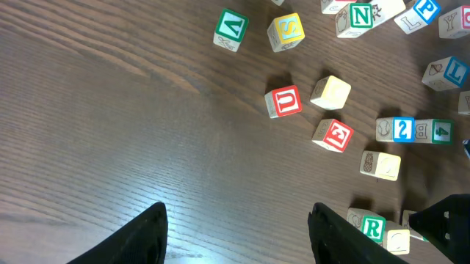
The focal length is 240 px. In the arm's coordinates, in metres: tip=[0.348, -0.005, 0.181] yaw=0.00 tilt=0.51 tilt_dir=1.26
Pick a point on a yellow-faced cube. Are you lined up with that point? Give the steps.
Yellow-faced cube: pixel (332, 90)
Going straight down, the gripper lands at: (209, 165)
Offset right in the picture ≈ 0.137 m
Offset up in the picture ≈ 0.087 m
Picture right, in the arm's axes = (cos(yaw), sin(yaw)) = (cos(0.00), sin(0.00)) = (1.000, 0.000)
Picture up, in the arm's axes = (-sin(yaw), cos(yaw)) = (0.000, 1.000)
Move = offset right × picture right + offset up × picture up = 0.137 × (1.000, 0.000) + 0.087 × (0.000, 1.000) = (0.137, 0.087) m
New position = tip + move = (0.348, -0.005) + (0.137, 0.087) = (0.485, 0.082) m
Distance to move = √(0.137² + 0.087²) = 0.162 m
Lined up (within 0.02 m)? 0.162 ≥ 0.02, so no
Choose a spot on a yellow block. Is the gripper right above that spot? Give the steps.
Yellow block: pixel (288, 23)
Going straight down, the gripper lands at: (209, 165)
Offset right in the picture ≈ 0.084 m
Offset up in the picture ≈ 0.161 m
Picture right, in the arm's axes = (cos(yaw), sin(yaw)) = (cos(0.00), sin(0.00)) = (1.000, 0.000)
Picture up, in the arm's axes = (-sin(yaw), cos(yaw)) = (0.000, 1.000)
Move = offset right × picture right + offset up × picture up = 0.084 × (1.000, 0.000) + 0.161 × (0.000, 1.000) = (0.084, 0.161) m
New position = tip + move = (0.348, -0.005) + (0.084, 0.161) = (0.432, 0.156) m
Distance to move = √(0.084² + 0.161²) = 0.182 m
Lined up (within 0.02 m)? 0.182 ≥ 0.02, so no
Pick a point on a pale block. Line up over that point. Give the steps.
Pale block: pixel (355, 20)
Going straight down, the gripper lands at: (209, 165)
Offset right in the picture ≈ 0.166 m
Offset up in the picture ≈ 0.170 m
Picture right, in the arm's axes = (cos(yaw), sin(yaw)) = (cos(0.00), sin(0.00)) = (1.000, 0.000)
Picture up, in the arm's axes = (-sin(yaw), cos(yaw)) = (0.000, 1.000)
Move = offset right × picture right + offset up × picture up = 0.166 × (1.000, 0.000) + 0.170 × (0.000, 1.000) = (0.166, 0.170) m
New position = tip + move = (0.348, -0.005) + (0.166, 0.170) = (0.514, 0.165) m
Distance to move = √(0.166² + 0.170²) = 0.238 m
Lined up already (within 0.02 m)? 0.238 ≥ 0.02, so no
